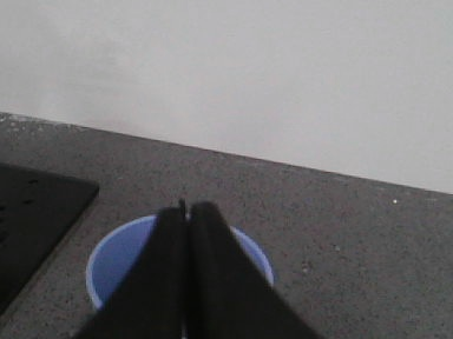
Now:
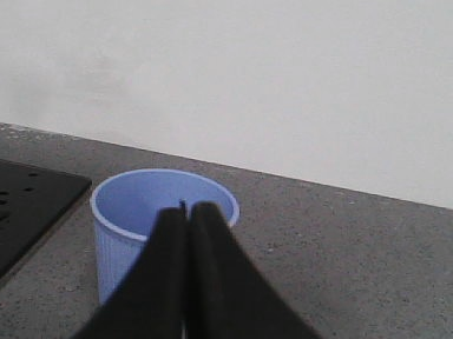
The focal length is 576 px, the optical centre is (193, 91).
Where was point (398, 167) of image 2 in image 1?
[448, 160]
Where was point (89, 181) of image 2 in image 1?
[96, 187]
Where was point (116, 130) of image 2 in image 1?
[126, 119]
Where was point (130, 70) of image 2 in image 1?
[139, 54]
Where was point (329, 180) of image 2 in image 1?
[368, 174]
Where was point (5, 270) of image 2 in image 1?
[0, 312]
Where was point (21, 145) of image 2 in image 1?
[22, 140]
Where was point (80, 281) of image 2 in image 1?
hidden
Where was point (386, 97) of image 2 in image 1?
[436, 82]
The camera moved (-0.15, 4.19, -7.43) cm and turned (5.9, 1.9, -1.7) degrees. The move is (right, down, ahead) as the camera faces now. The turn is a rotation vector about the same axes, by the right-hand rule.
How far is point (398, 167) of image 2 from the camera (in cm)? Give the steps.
Match in image 1: (448, 160)
Lens distortion: small
Without the rotation = (448, 160) rotated by (-5.9, -1.9, 1.7) degrees = (427, 227)
Disparity in y = 227 - 167 = 60 px
Pixels from centre = 227 - 91 = 136 px
Depth = (focal length * move down - pixels from centre * move ahead) / disparity = (576 * 4.19 - 136 * (-7.43)) / 60 = (2413.44 - (-1010.48)) / 60 = 3423.92 / 60 = 57.1 cm
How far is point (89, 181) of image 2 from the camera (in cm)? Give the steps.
Match in image 1: (96, 187)
Lens distortion: small
Without the rotation = (96, 187) rotated by (-5.9, -1.9, 1.7) degrees = (70, 247)
Disparity in y = 247 - 181 = 66 px
Pixels from centre = 247 - 91 = 156 px
Depth = (focal length * move down - pixels from centre * move ahead) / disparity = (576 * 4.19 - 156 * (-7.43)) / 66 = (2413.44 - (-1159.08)) / 66 = 3572.52 / 66 = 54.1 cm
